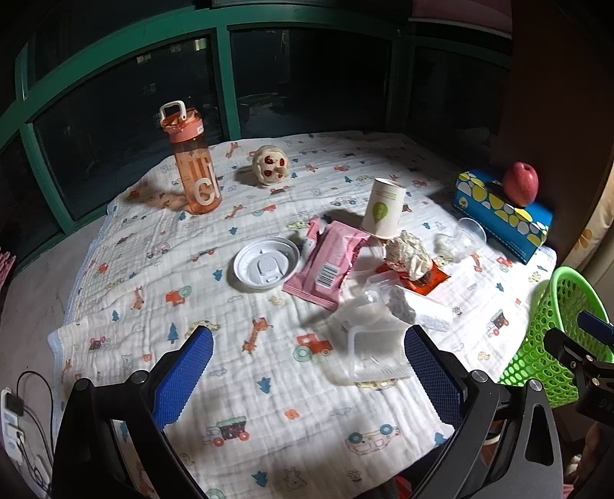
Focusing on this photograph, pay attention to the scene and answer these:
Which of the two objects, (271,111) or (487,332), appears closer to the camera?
(487,332)

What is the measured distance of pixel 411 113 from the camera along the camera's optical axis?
72.7 cm

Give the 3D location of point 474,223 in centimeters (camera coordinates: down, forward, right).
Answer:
(-6.3, 31.8, 28.0)

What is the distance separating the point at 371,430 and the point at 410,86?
40.00 inches

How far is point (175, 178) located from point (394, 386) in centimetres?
68.3

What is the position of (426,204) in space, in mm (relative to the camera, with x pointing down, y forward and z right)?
(-123, 456, 261)

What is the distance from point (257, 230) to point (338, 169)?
0.964ft

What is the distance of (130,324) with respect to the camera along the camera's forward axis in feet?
0.909

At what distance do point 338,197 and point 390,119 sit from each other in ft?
1.897

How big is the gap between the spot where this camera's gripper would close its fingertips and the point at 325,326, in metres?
0.159

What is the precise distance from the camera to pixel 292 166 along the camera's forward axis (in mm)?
580

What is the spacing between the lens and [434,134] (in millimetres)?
681

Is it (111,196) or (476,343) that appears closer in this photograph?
(476,343)

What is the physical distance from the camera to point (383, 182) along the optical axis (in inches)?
12.85

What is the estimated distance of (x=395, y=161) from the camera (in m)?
0.610

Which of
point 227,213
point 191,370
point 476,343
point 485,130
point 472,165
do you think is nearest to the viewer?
point 191,370

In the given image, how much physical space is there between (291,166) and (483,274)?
509mm

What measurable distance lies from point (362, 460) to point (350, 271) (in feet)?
0.819

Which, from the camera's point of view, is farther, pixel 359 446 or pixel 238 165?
pixel 238 165

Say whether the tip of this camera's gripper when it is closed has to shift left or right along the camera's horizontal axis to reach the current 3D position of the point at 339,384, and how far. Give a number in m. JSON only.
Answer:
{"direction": "right", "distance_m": 0.036}

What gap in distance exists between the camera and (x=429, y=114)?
0.656 metres

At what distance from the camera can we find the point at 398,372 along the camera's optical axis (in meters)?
0.231

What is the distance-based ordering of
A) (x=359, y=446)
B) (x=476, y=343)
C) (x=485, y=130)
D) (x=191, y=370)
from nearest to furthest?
(x=191, y=370) → (x=359, y=446) → (x=476, y=343) → (x=485, y=130)

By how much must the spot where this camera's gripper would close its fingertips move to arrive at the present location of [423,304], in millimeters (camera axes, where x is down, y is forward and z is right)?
(6, 71, 111)

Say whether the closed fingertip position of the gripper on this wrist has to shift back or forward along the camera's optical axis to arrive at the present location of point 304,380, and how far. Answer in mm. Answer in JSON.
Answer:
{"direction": "forward", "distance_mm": 105}

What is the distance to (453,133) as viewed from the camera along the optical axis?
0.609 meters

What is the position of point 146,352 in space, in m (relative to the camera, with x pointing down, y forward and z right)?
(0.124, 0.249, -0.217)
